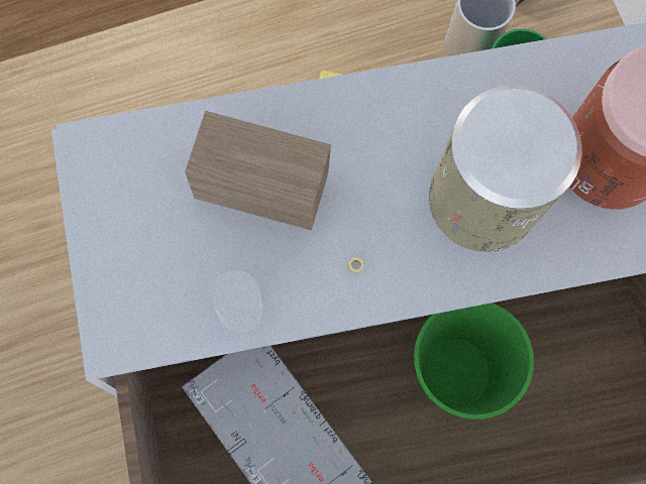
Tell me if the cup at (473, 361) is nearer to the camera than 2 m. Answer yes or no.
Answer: yes
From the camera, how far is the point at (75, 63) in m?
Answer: I'd estimate 1.292 m.
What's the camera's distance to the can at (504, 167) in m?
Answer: I'd estimate 0.547 m.
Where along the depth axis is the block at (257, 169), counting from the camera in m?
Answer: I'd estimate 0.600 m.
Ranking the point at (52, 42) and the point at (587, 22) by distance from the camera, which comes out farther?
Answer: the point at (52, 42)
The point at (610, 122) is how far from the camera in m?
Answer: The point at (610, 122) sits about 0.565 m away.
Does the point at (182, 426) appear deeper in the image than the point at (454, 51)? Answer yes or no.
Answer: no
